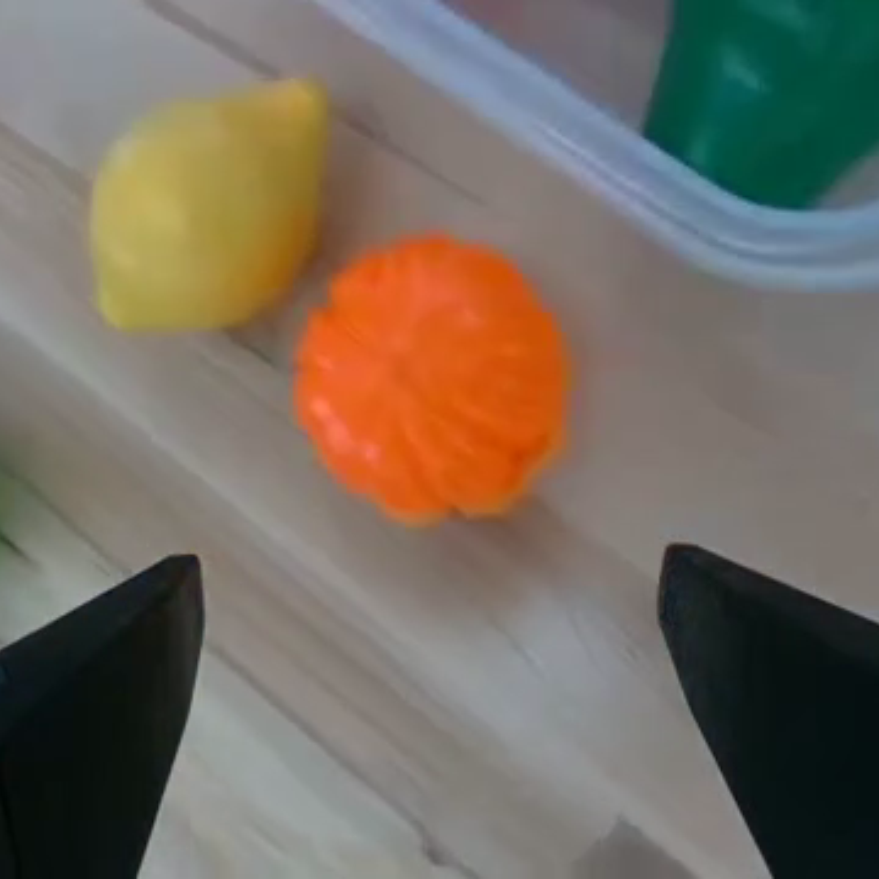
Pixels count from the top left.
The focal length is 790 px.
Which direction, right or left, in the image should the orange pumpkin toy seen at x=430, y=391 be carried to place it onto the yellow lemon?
left

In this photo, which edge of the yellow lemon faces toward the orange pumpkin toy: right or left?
right

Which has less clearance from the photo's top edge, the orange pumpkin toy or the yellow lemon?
the yellow lemon

